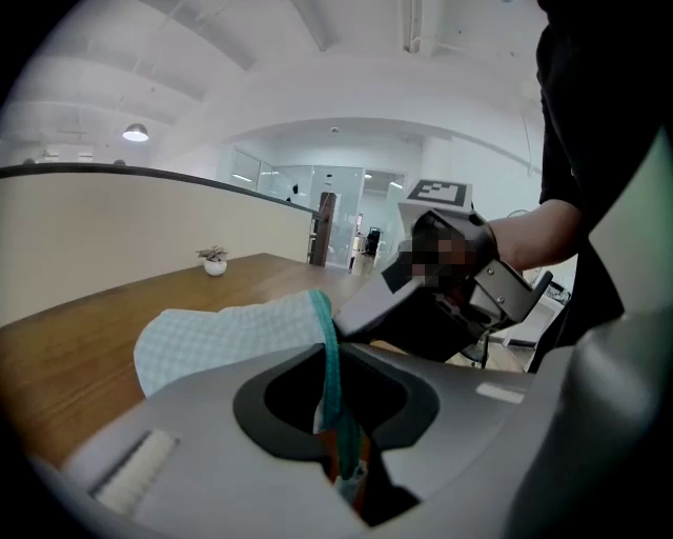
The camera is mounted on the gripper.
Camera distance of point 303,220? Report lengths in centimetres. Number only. 106.8
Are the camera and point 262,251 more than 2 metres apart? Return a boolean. False
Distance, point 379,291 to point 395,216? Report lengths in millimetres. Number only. 3638
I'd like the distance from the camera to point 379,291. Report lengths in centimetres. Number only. 10.7
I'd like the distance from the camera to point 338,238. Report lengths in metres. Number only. 3.655
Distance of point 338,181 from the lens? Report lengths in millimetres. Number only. 3349
